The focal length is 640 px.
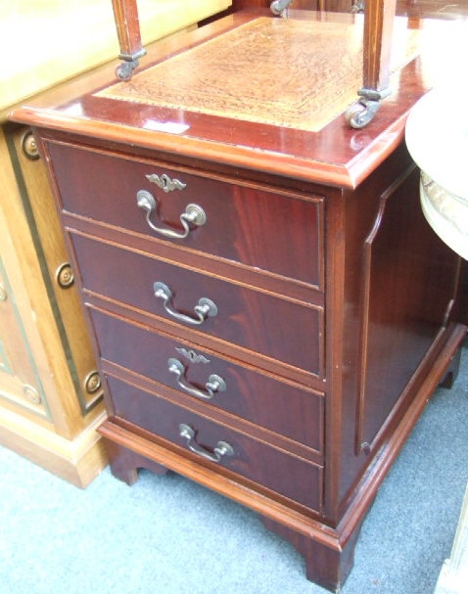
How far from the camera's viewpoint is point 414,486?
1129mm

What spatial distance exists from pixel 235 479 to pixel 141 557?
0.75 feet

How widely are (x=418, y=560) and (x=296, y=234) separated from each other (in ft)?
2.07

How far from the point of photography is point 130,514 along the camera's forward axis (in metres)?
1.14

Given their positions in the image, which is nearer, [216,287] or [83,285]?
[216,287]

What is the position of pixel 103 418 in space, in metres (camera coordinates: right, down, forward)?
(-0.24, 0.22, 1.19)

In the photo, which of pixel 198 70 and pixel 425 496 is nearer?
pixel 198 70

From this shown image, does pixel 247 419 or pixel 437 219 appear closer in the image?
pixel 437 219

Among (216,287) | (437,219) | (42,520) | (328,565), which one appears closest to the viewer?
(437,219)

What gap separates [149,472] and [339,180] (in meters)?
0.79

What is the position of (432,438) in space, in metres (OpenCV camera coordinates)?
(0.38, 0.27, 1.22)

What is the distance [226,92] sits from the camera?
2.60 ft

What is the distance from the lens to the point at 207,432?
0.98m

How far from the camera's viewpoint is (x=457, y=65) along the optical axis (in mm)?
813

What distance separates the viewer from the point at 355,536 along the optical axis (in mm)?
978

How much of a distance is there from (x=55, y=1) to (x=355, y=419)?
2.76ft

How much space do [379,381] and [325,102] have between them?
40 centimetres

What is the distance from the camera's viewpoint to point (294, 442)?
87 centimetres

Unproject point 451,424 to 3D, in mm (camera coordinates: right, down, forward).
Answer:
(421, 246, 1241)

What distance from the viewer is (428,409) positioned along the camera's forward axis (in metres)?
1.27

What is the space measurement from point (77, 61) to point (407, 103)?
0.47 metres

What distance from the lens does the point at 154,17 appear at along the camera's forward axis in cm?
99

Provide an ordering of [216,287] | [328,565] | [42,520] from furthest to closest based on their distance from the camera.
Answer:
[42,520] > [328,565] > [216,287]
